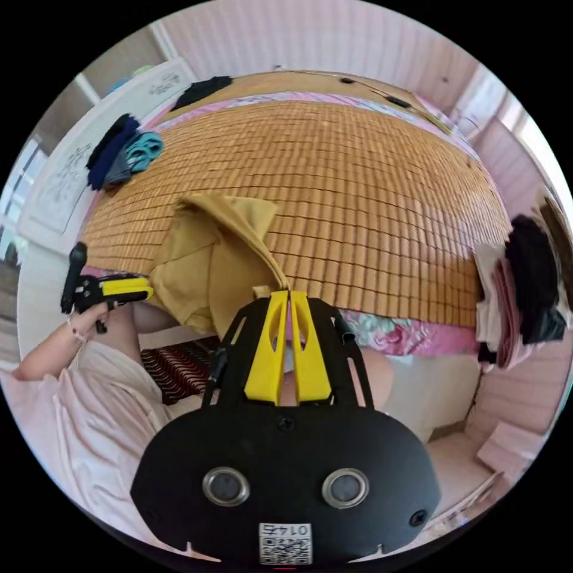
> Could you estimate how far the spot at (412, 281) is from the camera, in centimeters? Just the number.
30.7
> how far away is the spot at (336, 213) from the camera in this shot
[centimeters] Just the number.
34.6
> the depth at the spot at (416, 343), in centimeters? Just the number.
29.9
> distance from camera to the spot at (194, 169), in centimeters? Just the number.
42.9
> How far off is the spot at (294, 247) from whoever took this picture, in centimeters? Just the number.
33.9
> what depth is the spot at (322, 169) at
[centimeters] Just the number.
37.2
